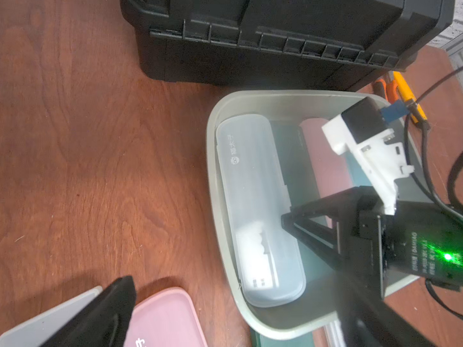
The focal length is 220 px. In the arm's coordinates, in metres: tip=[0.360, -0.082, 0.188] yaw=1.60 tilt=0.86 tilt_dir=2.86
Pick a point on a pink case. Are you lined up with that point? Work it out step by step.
Pink case: pixel (164, 325)
Going straight down, the gripper lands at: (186, 257)
Offset right in the image ≈ -0.019 m
Offset up in the image ≈ -0.057 m
Image right, in the arm's axes = (cos(yaw), sin(yaw)) = (cos(1.60), sin(1.60)) = (-0.029, 1.000)
Image up, in the arm's axes = (-sin(yaw), cos(yaw)) = (-1.000, -0.029)
Move = offset right × image right + offset up × image up = -0.019 × (-0.029, 1.000) + (-0.057) × (-1.000, -0.029) = (0.058, -0.017) m
New position = tip + move = (0.360, -0.082) + (0.058, -0.017) = (0.418, -0.099) m
Length of the move = √(0.058² + (-0.017)²) = 0.060 m
Lined up (within 0.02 m)? 0.060 ≥ 0.02, so no
